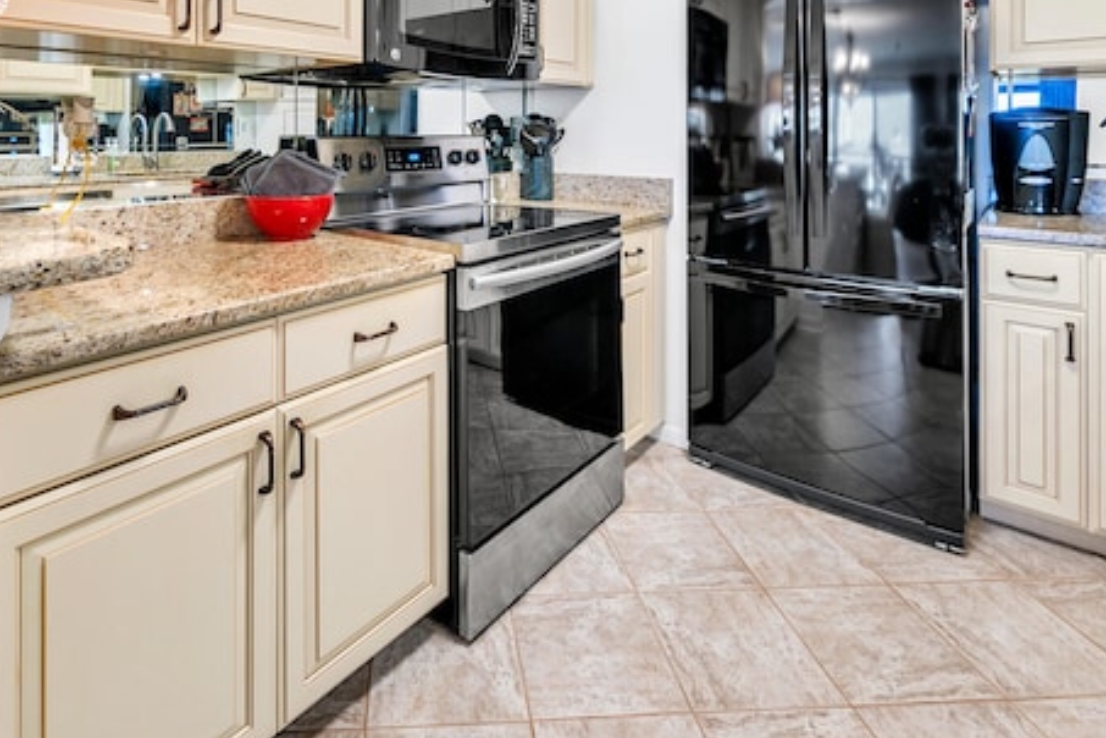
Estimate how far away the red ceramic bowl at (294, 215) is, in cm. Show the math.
Endpoints: (245, 207), (333, 206)
Physical span ≈ 21.0 cm
Apparent span = √((333 - 245)² + (207 - 206)²) = 88 px
Focal length ≈ 750 px
Depth = focal length × physical span / apparent span = 750 × 21.0 / 88 = 179.0 cm
